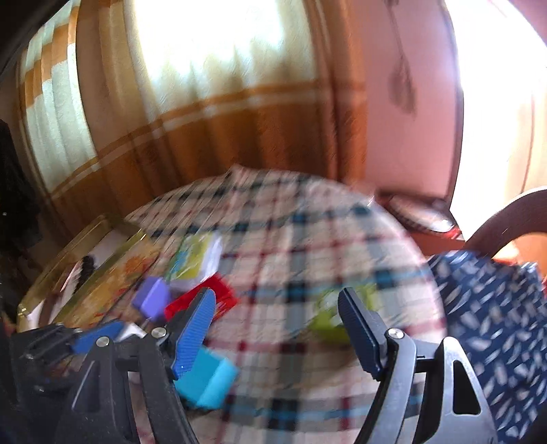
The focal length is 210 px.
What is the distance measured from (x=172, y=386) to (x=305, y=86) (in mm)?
640

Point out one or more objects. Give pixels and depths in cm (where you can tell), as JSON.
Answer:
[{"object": "blurred green block", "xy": [330, 314], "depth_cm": 12.9}, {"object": "blue patterned cushion", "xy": [496, 307]}]

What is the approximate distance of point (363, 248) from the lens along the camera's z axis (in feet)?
0.661

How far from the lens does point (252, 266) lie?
0.223 metres

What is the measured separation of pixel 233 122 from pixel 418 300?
63.8 cm

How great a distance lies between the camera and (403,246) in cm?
18.9

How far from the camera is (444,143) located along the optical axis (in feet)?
1.917

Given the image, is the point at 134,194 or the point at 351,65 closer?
the point at 351,65

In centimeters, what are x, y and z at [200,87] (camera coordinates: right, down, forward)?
(-22.6, -44.2, 48.2)

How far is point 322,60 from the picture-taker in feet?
1.273

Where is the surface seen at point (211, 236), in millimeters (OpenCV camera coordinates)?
(-75, 1, 236)

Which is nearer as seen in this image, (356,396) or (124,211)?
(356,396)

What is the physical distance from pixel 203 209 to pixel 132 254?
0.148 metres

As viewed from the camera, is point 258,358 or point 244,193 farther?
point 244,193

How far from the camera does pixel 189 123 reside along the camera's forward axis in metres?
0.576

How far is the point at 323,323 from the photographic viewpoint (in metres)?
0.125

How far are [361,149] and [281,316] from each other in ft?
1.884

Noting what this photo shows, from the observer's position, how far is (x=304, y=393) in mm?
111
